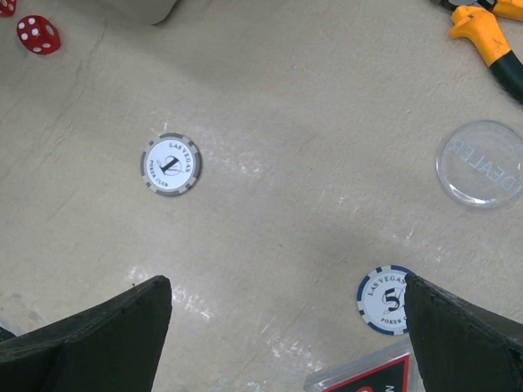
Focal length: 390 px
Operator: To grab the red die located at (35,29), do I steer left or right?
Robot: left
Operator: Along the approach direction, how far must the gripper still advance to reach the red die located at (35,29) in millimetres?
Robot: 175 mm
